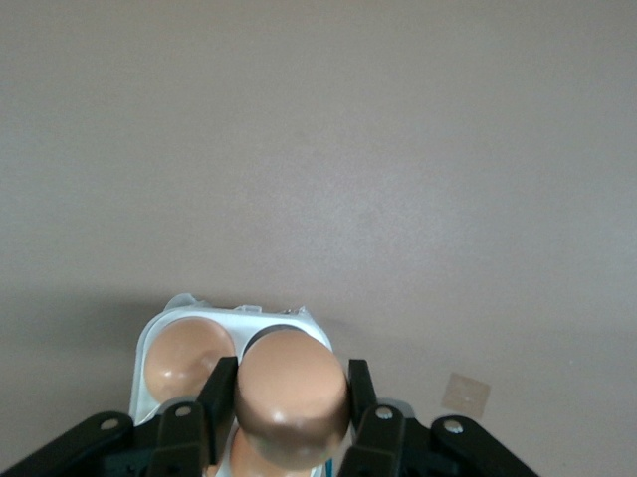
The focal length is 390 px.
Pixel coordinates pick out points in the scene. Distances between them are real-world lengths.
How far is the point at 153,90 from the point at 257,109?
0.212 feet

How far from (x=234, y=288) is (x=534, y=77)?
254 mm

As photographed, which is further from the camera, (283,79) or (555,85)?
(555,85)

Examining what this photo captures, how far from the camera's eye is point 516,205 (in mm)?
263

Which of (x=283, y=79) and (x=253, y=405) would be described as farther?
(x=283, y=79)

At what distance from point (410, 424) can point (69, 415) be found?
208 millimetres

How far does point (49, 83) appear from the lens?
9.11 inches

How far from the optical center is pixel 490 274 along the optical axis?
25.7 centimetres

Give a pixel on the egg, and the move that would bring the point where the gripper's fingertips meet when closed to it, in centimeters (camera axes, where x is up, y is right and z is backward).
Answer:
[292, 396], offset (0.4, 0.0, 2.6)

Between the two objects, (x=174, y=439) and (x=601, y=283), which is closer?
(x=174, y=439)

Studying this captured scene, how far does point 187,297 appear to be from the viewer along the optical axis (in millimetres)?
232

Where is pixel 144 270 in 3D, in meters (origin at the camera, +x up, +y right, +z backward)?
(-0.019, -0.106, -0.232)

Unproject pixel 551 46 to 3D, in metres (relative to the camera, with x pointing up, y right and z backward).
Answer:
(0.139, 0.166, -0.273)

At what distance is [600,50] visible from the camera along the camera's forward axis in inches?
10.94

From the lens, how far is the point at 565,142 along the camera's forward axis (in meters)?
0.270

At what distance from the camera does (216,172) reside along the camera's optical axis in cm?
24.0

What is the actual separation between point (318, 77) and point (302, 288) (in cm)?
13.8

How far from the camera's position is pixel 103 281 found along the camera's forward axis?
22.9cm
